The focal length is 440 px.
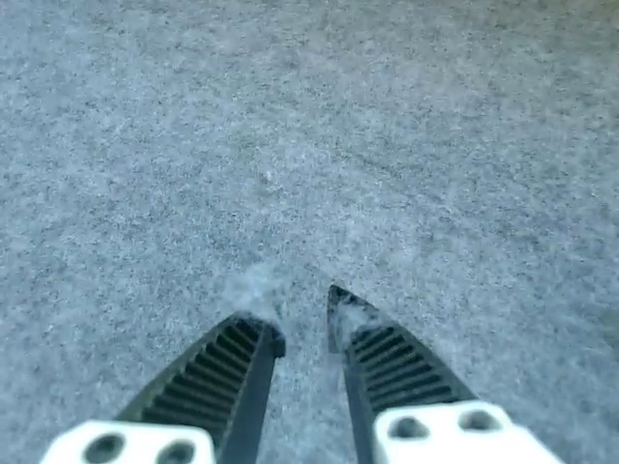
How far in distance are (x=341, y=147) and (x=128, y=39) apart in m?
0.166

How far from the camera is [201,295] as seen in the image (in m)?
0.188

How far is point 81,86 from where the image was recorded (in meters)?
0.263

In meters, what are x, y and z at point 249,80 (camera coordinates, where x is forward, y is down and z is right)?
(0.255, -0.087, -0.035)

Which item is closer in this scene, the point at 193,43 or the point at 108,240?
the point at 108,240

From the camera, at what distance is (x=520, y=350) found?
0.167m

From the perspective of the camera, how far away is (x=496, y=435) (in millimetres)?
73

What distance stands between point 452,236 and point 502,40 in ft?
0.459

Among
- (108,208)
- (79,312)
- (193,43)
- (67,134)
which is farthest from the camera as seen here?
(193,43)

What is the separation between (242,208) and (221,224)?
13mm

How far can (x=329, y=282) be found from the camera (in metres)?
0.187

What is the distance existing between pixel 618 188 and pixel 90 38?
316 millimetres

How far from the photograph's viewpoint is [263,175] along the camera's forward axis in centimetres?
21.9

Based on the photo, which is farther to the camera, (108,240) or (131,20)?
(131,20)

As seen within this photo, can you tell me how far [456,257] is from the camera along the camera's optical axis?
18.9 centimetres

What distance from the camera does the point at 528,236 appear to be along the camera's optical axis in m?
0.192

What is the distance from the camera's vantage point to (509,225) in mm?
195

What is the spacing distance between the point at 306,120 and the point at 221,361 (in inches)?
6.41

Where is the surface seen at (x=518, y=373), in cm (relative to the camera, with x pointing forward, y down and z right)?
(16.3, 5.4, 7.8)

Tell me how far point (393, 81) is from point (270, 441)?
19.3cm

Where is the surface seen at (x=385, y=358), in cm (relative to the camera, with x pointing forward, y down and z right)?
(10.2, 3.0, 1.8)

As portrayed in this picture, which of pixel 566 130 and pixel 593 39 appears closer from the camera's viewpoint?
pixel 566 130

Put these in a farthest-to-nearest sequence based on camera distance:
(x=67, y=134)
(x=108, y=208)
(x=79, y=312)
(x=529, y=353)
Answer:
(x=67, y=134) → (x=108, y=208) → (x=79, y=312) → (x=529, y=353)
